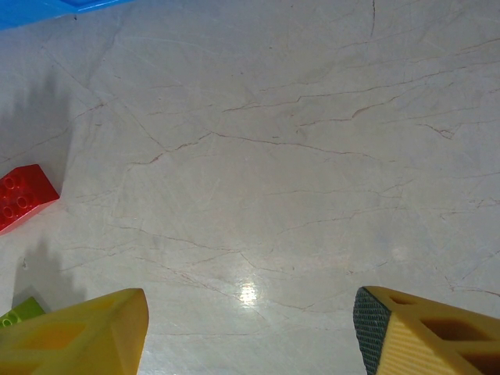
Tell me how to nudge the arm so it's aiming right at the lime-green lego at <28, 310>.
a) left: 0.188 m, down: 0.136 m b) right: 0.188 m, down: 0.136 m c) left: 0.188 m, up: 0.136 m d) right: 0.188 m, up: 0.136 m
a)
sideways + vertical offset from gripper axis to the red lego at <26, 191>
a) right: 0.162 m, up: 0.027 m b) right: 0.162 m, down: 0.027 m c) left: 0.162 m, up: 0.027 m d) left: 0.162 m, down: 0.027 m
d)
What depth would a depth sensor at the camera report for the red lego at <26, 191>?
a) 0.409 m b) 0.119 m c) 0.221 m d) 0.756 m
c)
